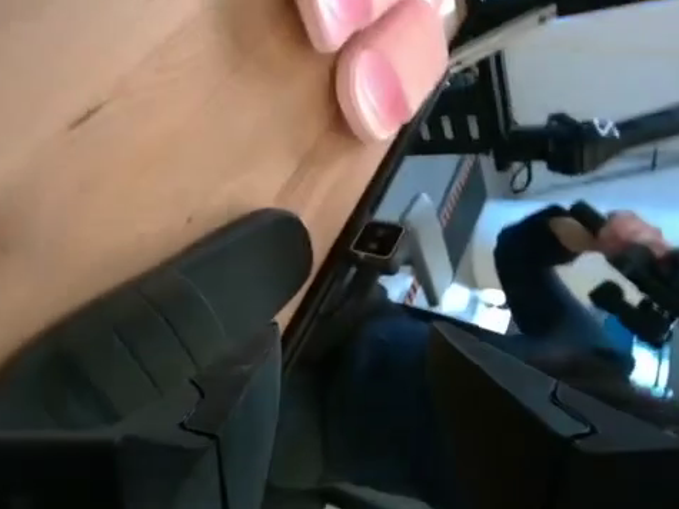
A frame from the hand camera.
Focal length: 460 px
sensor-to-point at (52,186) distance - 0.223 meters.
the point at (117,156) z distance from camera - 0.252 meters.
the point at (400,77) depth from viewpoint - 0.422 meters.
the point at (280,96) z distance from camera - 0.364 meters.
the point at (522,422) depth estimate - 0.064 meters.
